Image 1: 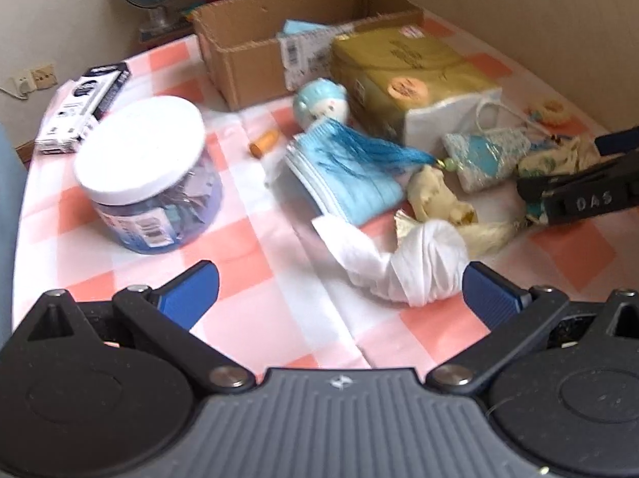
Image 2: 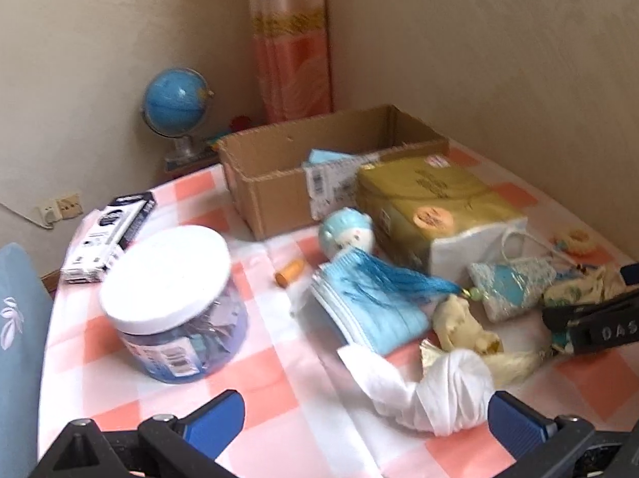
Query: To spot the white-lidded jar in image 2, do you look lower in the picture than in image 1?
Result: Yes
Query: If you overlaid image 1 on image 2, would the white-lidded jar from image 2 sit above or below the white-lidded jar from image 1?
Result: Below
